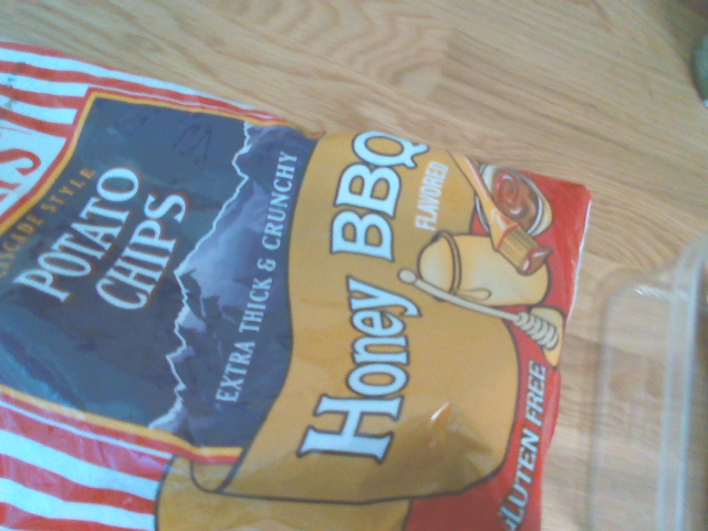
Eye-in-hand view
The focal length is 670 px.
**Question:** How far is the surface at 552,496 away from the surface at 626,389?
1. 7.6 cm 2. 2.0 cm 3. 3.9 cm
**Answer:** 1. 7.6 cm

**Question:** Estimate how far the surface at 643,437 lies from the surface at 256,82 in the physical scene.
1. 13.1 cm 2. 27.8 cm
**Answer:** 2. 27.8 cm

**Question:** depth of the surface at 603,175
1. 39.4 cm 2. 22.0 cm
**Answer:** 1. 39.4 cm

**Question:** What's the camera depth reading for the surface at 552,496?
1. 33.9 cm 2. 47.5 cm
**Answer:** 1. 33.9 cm

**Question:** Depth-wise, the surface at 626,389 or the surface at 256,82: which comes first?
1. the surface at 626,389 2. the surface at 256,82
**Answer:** 2. the surface at 256,82

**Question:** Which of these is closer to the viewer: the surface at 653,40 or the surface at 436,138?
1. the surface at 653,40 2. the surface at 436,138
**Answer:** 2. the surface at 436,138

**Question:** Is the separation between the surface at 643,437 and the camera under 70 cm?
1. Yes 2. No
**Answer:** 1. Yes

